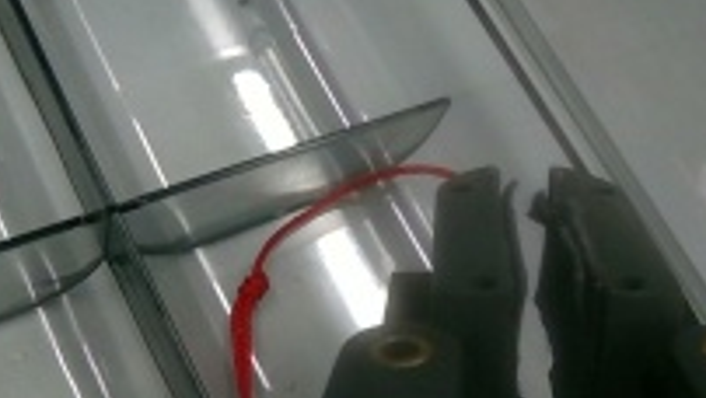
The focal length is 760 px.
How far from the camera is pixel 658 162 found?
175 mm

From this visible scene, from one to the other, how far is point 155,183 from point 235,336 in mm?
32

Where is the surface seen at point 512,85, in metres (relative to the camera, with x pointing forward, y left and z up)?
(0.119, -0.025, 0.018)

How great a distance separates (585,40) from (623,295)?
0.13 metres

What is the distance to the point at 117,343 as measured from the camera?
12.6cm

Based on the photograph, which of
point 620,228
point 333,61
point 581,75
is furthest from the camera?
point 581,75

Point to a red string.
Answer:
[256, 295]

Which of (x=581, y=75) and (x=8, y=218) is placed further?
(x=581, y=75)

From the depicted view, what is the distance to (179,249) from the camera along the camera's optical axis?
13.6 cm

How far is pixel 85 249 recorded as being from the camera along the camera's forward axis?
0.388ft

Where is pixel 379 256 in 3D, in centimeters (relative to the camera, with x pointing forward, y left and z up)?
(14.4, -0.5, -1.1)

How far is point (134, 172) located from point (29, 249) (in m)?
0.04

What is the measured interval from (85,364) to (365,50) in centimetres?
7.8

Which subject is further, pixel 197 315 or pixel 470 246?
pixel 197 315

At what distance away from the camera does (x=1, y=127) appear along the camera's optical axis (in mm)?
139

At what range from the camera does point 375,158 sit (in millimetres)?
142

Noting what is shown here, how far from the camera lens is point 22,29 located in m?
0.12

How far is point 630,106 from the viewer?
0.18 m
